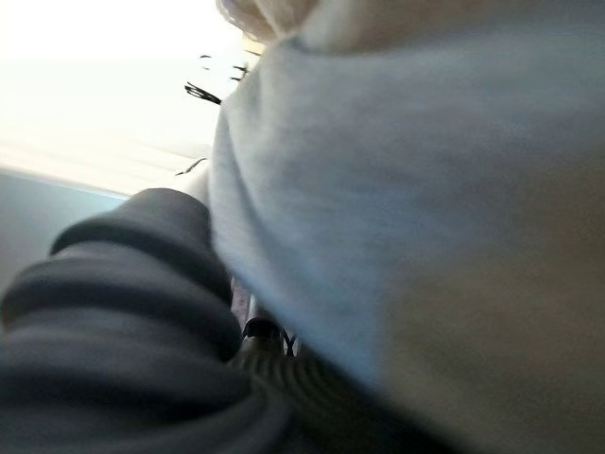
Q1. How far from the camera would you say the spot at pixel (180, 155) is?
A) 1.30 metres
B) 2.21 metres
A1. A

